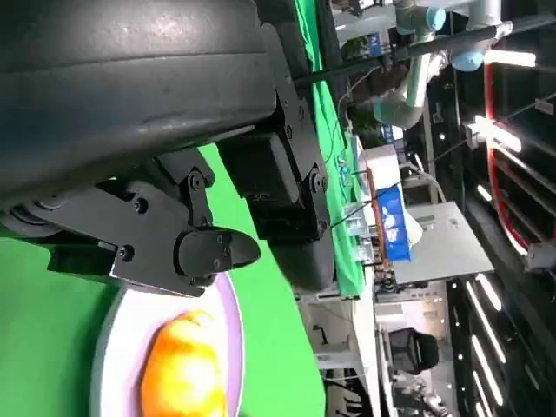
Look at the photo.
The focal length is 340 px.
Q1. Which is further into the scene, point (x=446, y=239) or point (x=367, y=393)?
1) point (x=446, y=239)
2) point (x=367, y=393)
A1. 1)

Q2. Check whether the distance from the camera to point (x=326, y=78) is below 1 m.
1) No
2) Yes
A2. 2)

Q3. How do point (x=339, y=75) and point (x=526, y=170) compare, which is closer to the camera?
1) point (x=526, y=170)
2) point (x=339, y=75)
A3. 2)

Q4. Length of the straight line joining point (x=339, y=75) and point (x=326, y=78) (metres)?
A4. 0.03 m

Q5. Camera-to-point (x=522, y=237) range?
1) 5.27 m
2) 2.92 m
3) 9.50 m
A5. 1)

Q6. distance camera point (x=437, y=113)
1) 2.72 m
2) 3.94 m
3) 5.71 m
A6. 3)

